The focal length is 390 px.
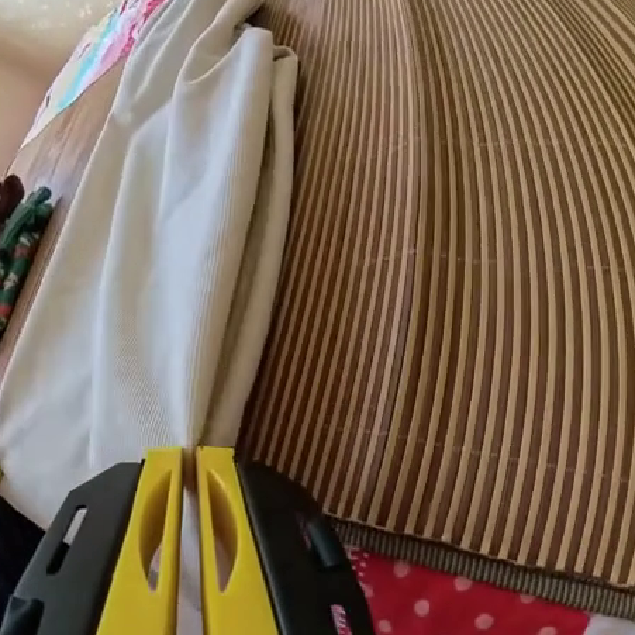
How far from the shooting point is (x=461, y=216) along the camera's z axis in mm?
204

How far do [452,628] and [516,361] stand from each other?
4.25 inches

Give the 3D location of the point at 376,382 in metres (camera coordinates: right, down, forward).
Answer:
(0.026, 0.027, 0.176)

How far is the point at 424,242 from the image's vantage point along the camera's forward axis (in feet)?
0.66

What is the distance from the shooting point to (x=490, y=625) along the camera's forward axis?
0.12 metres

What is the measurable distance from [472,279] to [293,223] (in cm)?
11.3

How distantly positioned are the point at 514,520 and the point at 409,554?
0.04 m

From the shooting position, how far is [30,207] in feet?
1.60

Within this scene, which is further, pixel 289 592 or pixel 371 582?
pixel 371 582

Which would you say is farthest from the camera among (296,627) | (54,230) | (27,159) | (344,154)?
(27,159)

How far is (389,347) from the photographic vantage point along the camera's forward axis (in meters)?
0.18

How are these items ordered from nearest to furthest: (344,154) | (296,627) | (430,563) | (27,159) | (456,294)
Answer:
(296,627) < (430,563) < (456,294) < (344,154) < (27,159)

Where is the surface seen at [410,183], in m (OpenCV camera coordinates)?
(0.053, -0.074, 0.222)

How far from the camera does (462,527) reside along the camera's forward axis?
13.7cm

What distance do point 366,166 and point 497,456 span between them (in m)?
0.18

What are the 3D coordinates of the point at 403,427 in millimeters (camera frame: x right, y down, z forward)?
(37, 43, 162)

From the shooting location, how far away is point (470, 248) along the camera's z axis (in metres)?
0.19

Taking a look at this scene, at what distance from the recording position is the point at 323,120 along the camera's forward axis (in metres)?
0.29

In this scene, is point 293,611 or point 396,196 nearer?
point 293,611

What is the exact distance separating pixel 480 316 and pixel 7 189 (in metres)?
0.66

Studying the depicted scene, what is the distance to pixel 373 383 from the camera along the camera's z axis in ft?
0.58

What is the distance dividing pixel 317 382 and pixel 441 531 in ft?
0.29

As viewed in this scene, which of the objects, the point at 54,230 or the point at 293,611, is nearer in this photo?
the point at 293,611
